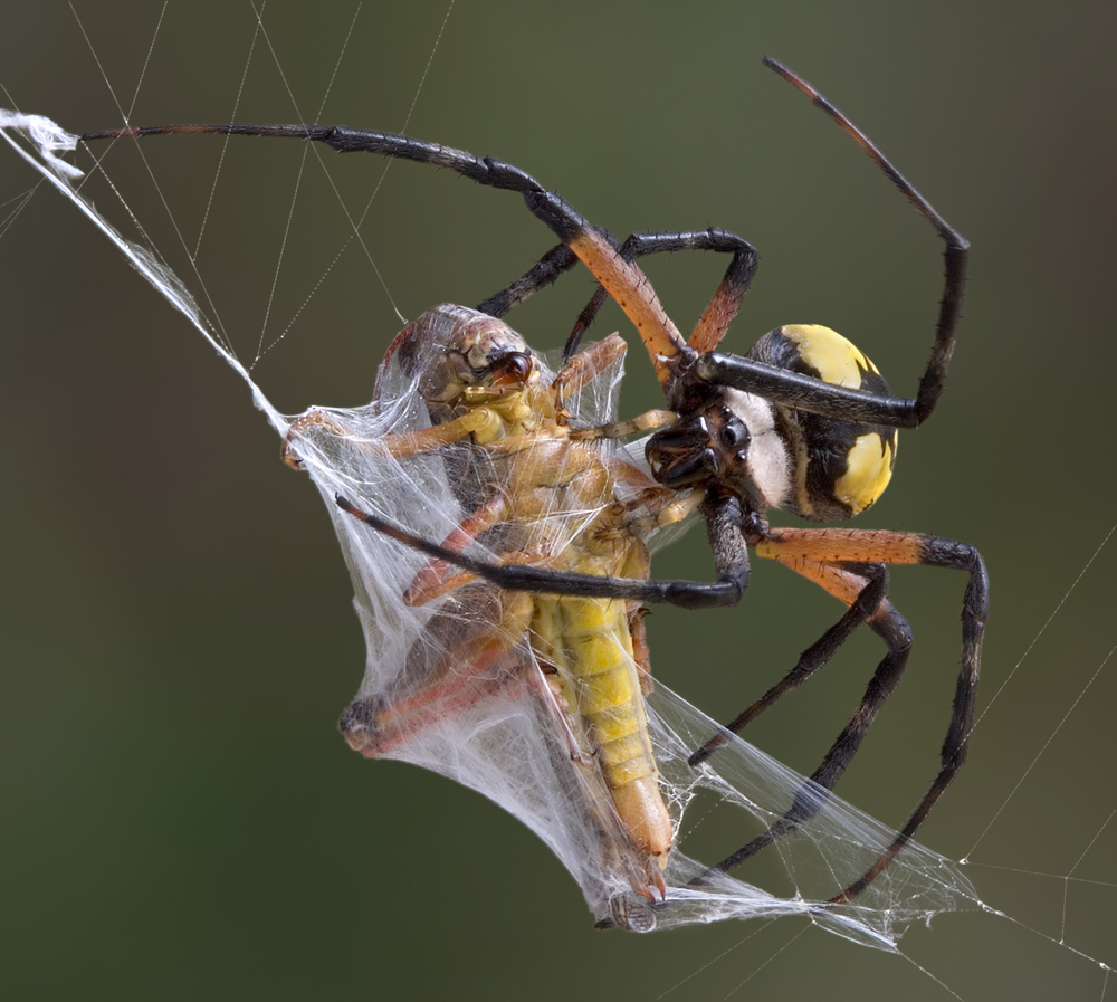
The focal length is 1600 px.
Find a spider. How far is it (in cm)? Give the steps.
Location: (746, 446)
Edge pixels: (364, 131), (967, 741)
Size in the image = √((967 − 364)² + (741 − 131)²) = 858 px
True size ≈ 5.2 cm
Distance = focal length × true size ÷ size in the image = 1600 × 5.2 ÷ 858 = 9.7 cm
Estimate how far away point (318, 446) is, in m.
0.09
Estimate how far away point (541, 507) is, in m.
0.09
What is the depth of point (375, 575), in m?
0.10
